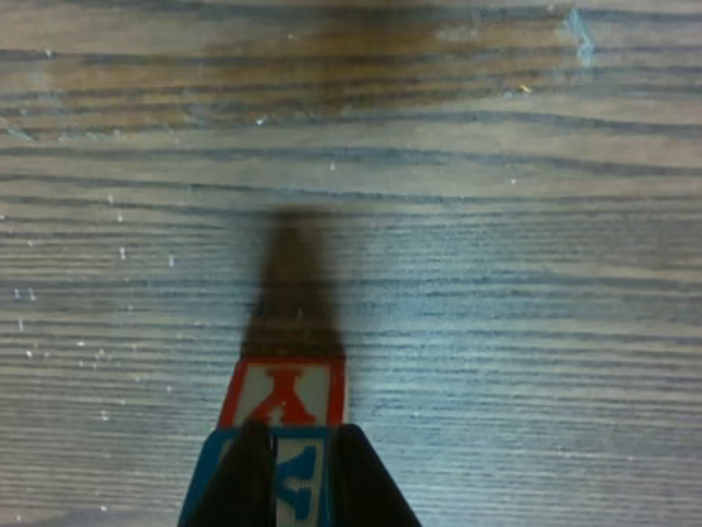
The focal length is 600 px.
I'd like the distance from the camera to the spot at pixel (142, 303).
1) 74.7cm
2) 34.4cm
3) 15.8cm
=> 3)
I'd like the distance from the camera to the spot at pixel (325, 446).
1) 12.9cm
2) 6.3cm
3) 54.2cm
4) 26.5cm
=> 1)
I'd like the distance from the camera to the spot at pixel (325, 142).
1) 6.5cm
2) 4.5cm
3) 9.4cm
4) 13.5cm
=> 4)
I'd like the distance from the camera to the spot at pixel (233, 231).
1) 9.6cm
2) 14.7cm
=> 2)
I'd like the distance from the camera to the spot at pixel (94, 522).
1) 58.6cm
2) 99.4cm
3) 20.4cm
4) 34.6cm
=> 3)
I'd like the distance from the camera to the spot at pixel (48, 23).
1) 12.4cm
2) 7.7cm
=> 1)
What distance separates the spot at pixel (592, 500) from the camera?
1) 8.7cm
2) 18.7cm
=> 2)
